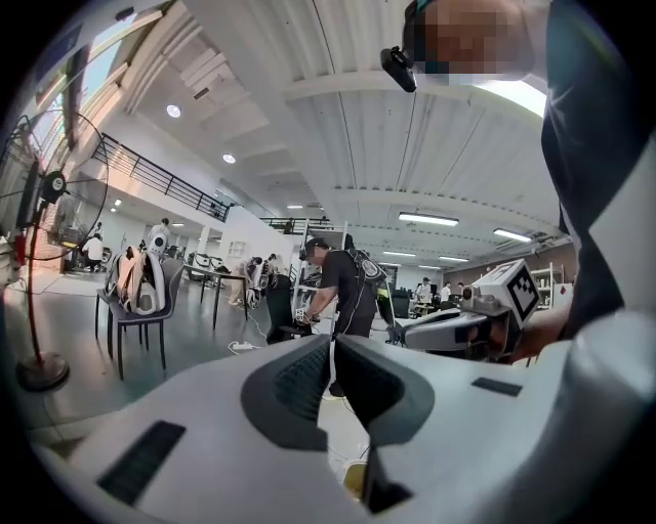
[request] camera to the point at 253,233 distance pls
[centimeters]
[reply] Approx. 539.0 centimeters.
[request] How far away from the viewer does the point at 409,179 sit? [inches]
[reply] Approx. 84.5 inches.
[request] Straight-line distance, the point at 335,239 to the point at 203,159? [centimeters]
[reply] Approx. 597.7 centimeters.
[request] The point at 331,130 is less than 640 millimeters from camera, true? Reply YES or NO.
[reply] NO.
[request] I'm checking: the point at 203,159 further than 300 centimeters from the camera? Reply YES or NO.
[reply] YES.
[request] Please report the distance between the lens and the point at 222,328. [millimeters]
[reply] Approx. 1680 millimeters.
